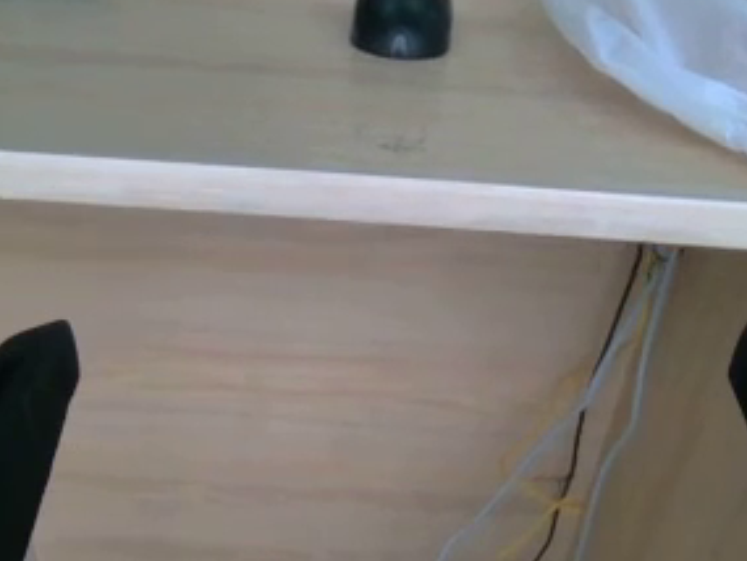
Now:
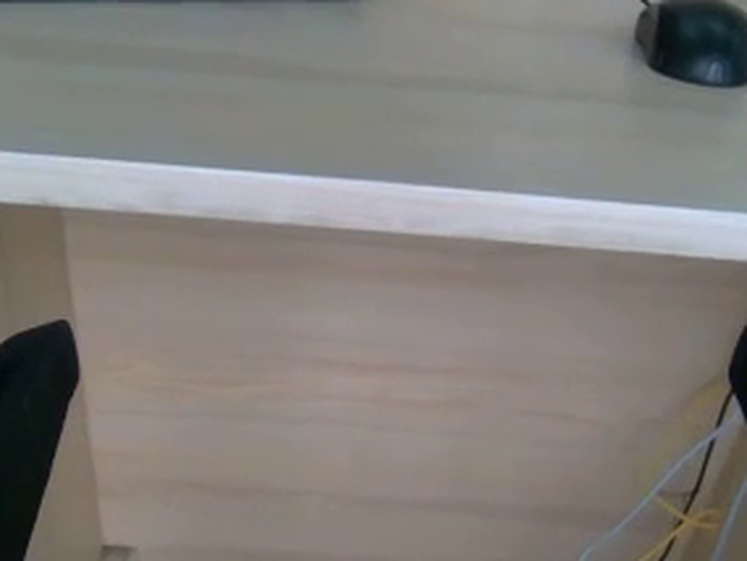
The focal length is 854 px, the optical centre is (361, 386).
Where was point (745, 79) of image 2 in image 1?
[440, 52]
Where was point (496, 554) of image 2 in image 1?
[383, 542]
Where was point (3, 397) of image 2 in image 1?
on the gripper
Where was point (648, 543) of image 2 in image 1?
[532, 531]
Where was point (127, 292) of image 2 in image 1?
out of view
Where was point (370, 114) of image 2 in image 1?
[5, 84]
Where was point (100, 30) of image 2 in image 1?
out of view
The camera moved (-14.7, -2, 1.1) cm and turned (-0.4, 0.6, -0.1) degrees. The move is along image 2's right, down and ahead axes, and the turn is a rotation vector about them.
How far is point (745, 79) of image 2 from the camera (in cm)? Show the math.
Same point in image 1: (440, 52)
Lens distortion: small
Corrected for the turn = (440, 52) rotated by (0.4, -0.6, 0.1) degrees = (432, 46)
Shift in x = 432 - 745 = -313 px
Pixels from centre = 432 - 361 = 71 px
Depth = (focal length · move right - pixels from centre · move ahead) / shift = (854 · (-14.7) - 71 · 1.1) / (-313) = (-12553.8 - 78.1) / (-313) = -12631.9 / (-313) = 40.4 cm
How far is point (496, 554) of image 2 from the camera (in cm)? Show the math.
Same point in image 1: (383, 542)
Lens distortion: small
Corrected for the turn = (383, 542) rotated by (0.4, -0.6, 0.1) degrees = (374, 536)
Shift in x = 374 - 496 = -122 px
Pixels from centre = 374 - 361 = 13 px
Depth = (focal length · move right - pixels from centre · move ahead) / shift = (854 · (-14.7) - 13 · 1.1) / (-122) = (-12553.8 - 14.3) / (-122) = -12568.1 / (-122) = 103.0 cm
